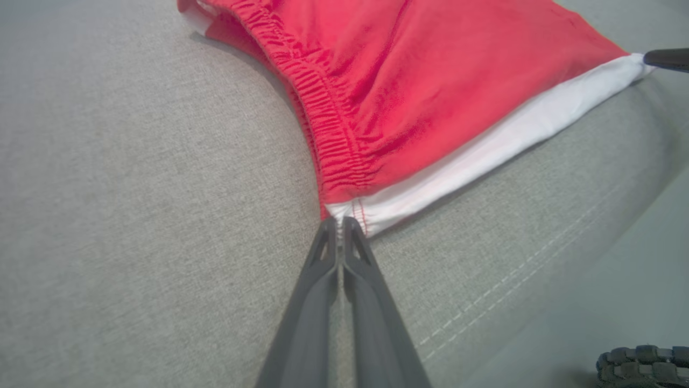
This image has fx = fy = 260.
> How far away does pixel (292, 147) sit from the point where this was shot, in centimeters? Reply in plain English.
The camera is separated from pixel (292, 147) by 13.2 cm.
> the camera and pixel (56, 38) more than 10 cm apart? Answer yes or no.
yes
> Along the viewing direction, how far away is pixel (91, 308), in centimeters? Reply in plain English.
Pixel (91, 308) is at a depth of 9.1 cm.
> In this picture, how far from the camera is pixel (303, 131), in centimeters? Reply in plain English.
Pixel (303, 131) has a depth from the camera of 13.7 cm.
